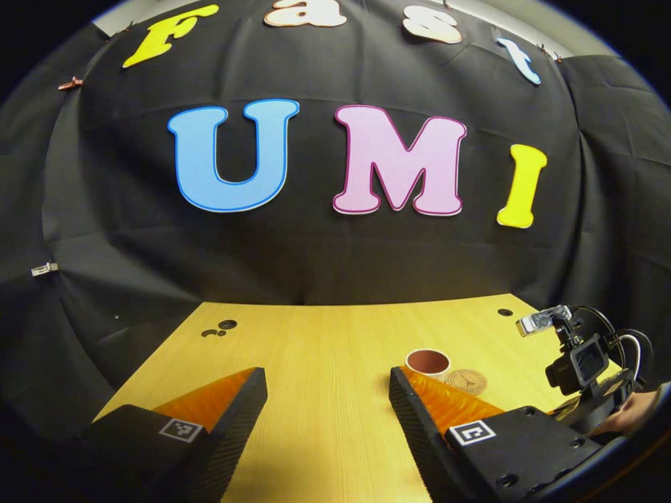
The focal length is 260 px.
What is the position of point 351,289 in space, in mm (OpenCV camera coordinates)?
(47, 125, 735)

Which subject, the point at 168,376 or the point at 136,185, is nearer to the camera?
the point at 168,376

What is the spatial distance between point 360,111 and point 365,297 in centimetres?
58.5

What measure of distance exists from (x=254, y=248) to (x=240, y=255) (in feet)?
0.15

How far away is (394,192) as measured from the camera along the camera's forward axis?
0.62 metres

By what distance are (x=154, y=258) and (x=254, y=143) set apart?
453 millimetres

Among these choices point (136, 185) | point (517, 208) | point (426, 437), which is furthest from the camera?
point (517, 208)

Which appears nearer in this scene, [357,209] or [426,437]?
[426,437]

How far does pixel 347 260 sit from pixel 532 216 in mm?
648

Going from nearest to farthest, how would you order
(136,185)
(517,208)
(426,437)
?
(426,437) → (136,185) → (517,208)

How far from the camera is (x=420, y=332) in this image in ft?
1.96

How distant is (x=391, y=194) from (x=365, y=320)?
0.38 meters

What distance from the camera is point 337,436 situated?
0.29 metres

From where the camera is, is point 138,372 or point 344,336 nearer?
point 138,372

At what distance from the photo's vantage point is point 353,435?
29.0 centimetres

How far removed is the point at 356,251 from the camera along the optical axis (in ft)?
2.25

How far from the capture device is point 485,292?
768 mm

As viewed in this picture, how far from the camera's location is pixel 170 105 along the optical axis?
0.45 metres

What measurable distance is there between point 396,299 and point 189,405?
2.388 ft

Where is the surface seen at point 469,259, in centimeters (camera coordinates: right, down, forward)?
(41.7, 2.4, 71.7)

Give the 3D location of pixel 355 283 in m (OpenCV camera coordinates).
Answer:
(0.058, 0.106, 0.729)

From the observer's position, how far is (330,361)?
1.594 feet

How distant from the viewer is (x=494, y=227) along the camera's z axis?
0.68 m
